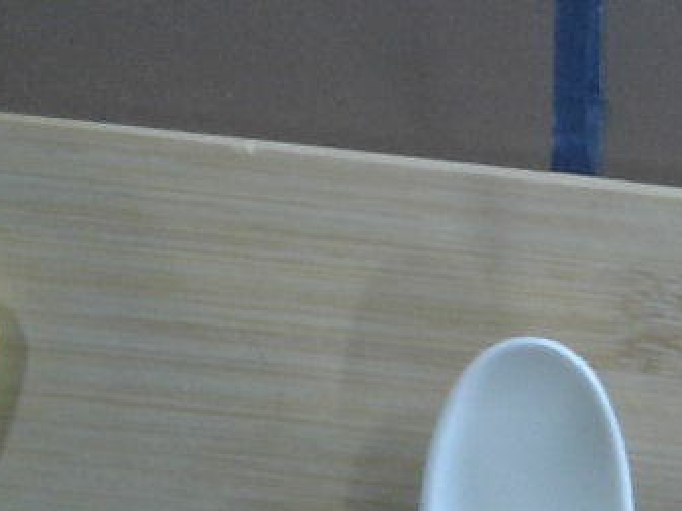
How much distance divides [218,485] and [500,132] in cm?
8.6

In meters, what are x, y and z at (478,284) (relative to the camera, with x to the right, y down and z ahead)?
(0.025, 0.005, 0.170)

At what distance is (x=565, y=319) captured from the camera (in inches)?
6.59

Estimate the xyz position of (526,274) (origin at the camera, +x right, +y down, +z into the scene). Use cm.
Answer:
(3.4, 0.3, 16.8)

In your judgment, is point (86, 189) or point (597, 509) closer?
point (597, 509)

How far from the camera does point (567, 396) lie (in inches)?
6.07

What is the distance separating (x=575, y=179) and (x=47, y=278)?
0.319 feet

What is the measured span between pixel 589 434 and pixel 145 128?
0.317 feet

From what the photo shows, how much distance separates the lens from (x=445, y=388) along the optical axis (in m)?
0.170

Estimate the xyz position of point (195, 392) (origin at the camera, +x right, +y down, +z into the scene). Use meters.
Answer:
(-0.026, 0.025, 0.176)

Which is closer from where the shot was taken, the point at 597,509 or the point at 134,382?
the point at 597,509

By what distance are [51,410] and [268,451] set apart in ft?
0.131

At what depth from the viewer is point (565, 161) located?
183mm

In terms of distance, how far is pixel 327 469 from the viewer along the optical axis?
0.173 metres

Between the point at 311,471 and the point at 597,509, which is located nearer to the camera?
the point at 597,509

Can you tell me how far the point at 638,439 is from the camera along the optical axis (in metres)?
0.166

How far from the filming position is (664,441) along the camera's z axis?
16.5 centimetres

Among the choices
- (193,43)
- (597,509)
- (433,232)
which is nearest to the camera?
(597,509)

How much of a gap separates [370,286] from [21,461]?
2.78 inches

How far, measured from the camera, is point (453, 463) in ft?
0.504

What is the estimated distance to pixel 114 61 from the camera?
19.4 cm

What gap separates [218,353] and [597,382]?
68mm

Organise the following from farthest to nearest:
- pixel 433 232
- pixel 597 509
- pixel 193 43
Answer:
1. pixel 193 43
2. pixel 433 232
3. pixel 597 509
